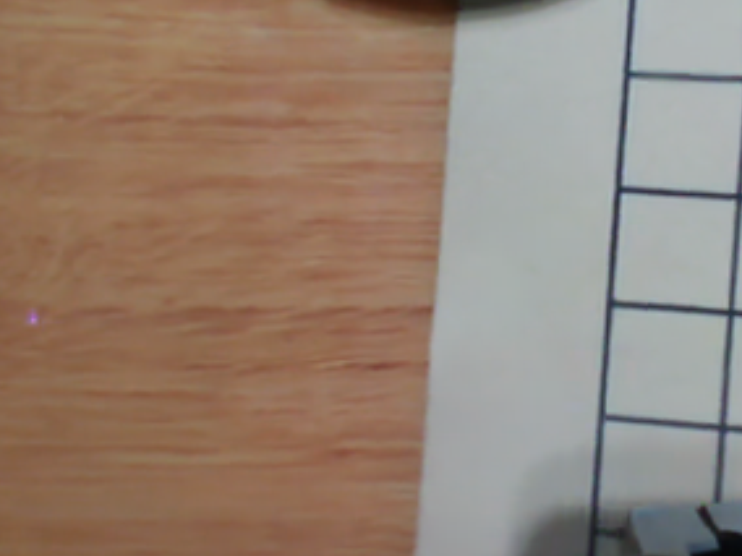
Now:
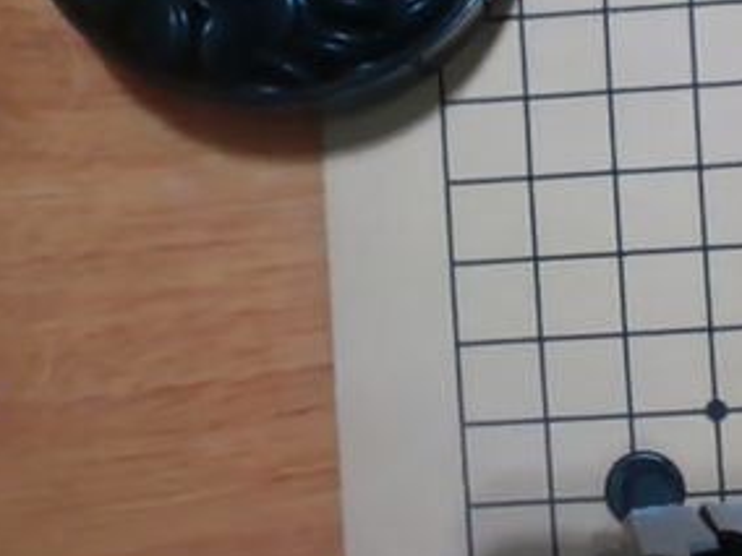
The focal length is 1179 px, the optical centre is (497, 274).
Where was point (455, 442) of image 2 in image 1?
[588, 440]
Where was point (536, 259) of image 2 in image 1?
[741, 198]
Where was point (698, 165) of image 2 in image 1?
out of view
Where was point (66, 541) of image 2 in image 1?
[50, 494]
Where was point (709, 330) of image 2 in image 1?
out of view
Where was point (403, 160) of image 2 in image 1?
[568, 34]
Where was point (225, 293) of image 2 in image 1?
[300, 190]
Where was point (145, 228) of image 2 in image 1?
[204, 87]
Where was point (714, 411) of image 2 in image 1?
out of view
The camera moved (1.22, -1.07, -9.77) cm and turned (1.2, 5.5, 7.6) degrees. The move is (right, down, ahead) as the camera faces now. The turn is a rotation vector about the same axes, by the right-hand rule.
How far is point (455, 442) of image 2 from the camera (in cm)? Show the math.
In image 1: (588, 440)
Lens distortion: small
With the camera's turn undone = (588, 440) rotated by (-1.2, -5.5, -7.6) degrees = (498, 459)
Parallax in x = 498 − 455 = 43 px
Pixels from centre = 498 − 497 = 1 px
Depth = (focal length × move right − pixels from centre × move ahead) / parallax = (1179 × 1.22 − 1 × (-9.77)) / 43 = (1438.38 − (-9.77)) / 43 = 1448.15 / 43 = 33.7 cm
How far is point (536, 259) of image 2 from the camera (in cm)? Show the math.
In image 1: (741, 198)
Lens distortion: small
With the camera's turn undone = (741, 198) rotated by (-1.2, -5.5, -7.6) degrees = (615, 200)
Parallax in x = 615 − 536 = 79 px
Pixels from centre = 615 − 497 = 118 px
Depth = (focal length × move right − pixels from centre × move ahead) / parallax = (1179 × 1.22 − 118 × (-9.77)) / 79 = (1438.38 − (-1152.86)) / 79 = 2591.24 / 79 = 32.8 cm
